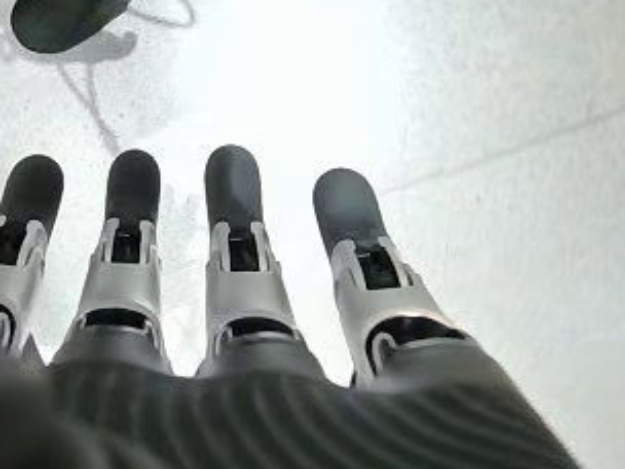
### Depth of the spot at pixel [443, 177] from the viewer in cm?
58.0 centimeters

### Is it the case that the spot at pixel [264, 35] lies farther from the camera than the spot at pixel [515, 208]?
No

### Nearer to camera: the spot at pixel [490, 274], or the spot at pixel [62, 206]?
The spot at pixel [62, 206]

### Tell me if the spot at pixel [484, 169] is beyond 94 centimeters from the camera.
No

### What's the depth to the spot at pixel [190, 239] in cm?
54.9 centimeters

